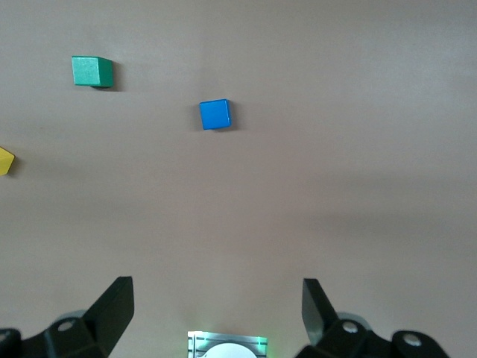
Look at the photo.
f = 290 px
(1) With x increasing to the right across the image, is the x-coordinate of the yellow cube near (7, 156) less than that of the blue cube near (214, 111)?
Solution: yes
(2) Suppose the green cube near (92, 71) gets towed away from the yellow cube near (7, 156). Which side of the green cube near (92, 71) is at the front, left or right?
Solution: right
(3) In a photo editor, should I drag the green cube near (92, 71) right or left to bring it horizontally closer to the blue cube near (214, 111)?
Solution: right
